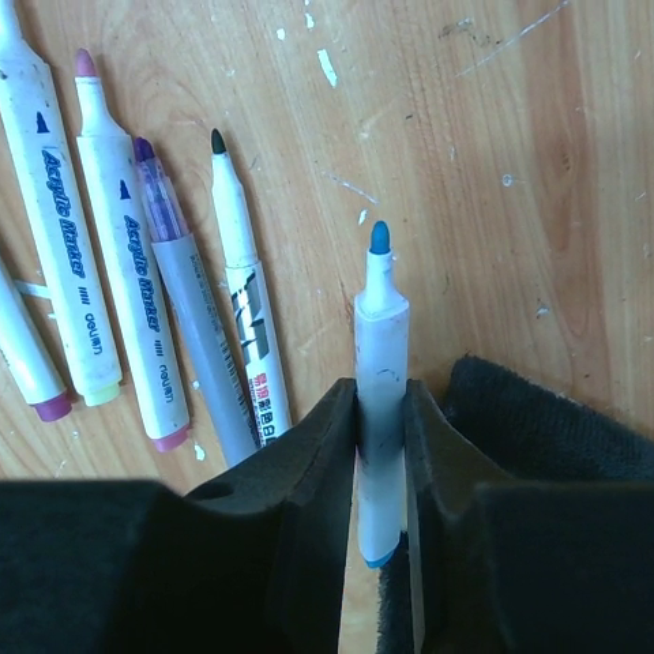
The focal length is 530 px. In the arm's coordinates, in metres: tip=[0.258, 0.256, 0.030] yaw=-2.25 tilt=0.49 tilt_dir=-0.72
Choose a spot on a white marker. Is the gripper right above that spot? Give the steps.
White marker: at (21, 78)
Where the gripper would land: (380, 393)
Gap right in the picture: about -0.085 m
Gap up in the picture: about 0.082 m
Picture right, in the arm's axes = (cos(yaw), sin(yaw)) = (cos(-2.25), sin(-2.25)) = (-0.628, -0.778)
Picture up, in the arm's axes = (-sin(yaw), cos(yaw)) = (0.778, -0.628)
Move = gap right * picture right + gap up * picture up = -0.085 * (-0.628, -0.778) + 0.082 * (0.778, -0.628) = (0.117, 0.015) m
Goal = tip + move = (0.258, 0.256) + (0.117, 0.015) = (0.375, 0.271) m
Length of the move = sqrt(0.117^2 + 0.015^2) = 0.118 m
Lined up (within 0.02 m)? 0.118 >= 0.02, so no
